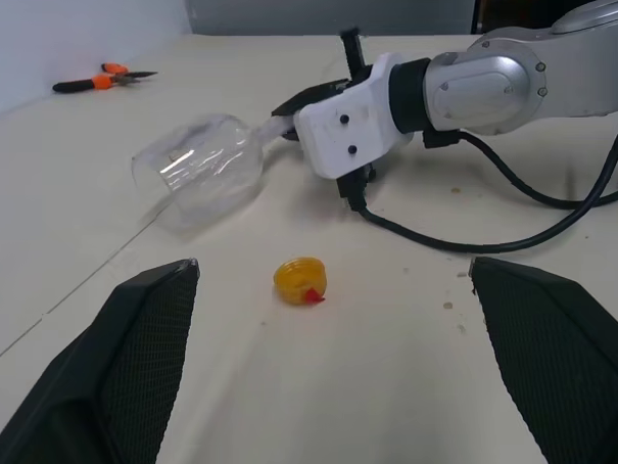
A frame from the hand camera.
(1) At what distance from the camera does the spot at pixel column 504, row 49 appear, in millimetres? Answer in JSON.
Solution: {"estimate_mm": 221}
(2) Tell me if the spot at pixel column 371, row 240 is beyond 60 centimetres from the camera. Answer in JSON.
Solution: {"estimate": false}
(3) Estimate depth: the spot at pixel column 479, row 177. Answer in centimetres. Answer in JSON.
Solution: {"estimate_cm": 29.8}
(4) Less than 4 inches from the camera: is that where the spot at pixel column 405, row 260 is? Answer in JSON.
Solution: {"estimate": false}
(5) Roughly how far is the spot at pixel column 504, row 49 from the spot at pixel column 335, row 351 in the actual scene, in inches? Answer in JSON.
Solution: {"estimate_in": 7.3}
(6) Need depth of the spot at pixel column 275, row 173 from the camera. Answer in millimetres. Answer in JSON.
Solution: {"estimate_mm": 329}
